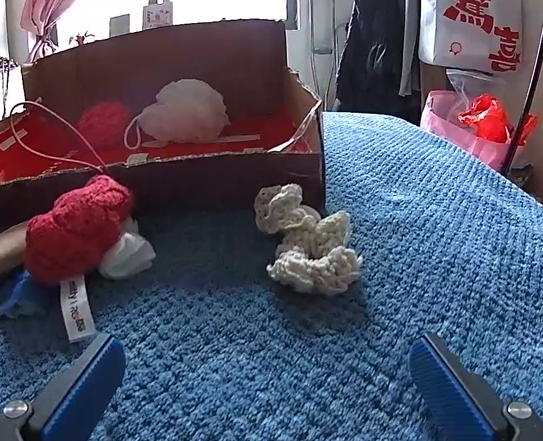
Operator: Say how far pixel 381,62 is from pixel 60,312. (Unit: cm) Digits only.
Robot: 118.1
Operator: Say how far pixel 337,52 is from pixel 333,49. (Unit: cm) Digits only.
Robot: 2.9
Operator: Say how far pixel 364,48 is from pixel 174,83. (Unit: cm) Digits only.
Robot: 95.6
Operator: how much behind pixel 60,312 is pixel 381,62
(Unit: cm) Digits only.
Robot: 90.9
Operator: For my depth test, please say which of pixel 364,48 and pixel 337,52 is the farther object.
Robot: pixel 337,52
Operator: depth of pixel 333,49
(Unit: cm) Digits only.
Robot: 172.9
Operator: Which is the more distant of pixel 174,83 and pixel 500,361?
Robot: pixel 174,83
